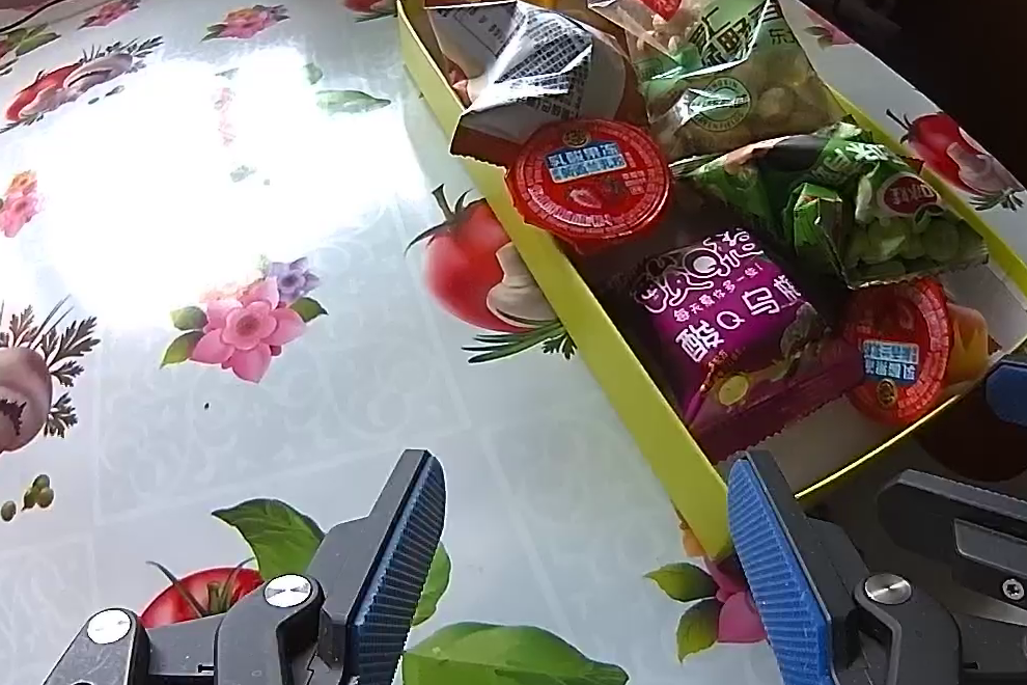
The pale snack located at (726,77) would fall on which page of a book spread, left or right, if the image is printed mirrored? -> left
Which way, right or left, is the correct direction to pan the camera to centre the pale snack? -> right
If each half of the frame held a separate inventory, which half's inventory, left or right, would contain the yellow-green box located at (824,447)? -> right
